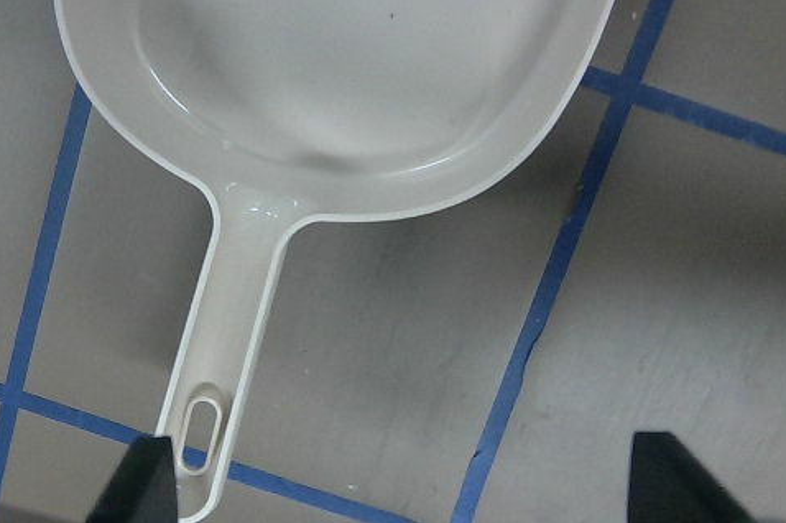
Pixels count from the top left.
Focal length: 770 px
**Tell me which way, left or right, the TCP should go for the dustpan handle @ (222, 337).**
Should be left.

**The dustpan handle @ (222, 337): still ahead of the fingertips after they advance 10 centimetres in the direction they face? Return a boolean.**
true

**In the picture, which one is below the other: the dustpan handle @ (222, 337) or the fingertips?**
The fingertips appear below the dustpan handle @ (222, 337) in the picture.

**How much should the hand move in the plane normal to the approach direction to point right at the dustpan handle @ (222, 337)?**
It's 6.5 centimetres to the left and 2.4 centimetres down in the gripper's frame.

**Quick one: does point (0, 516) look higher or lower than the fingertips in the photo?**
In the photo, point (0, 516) appears lower than the fingertips.

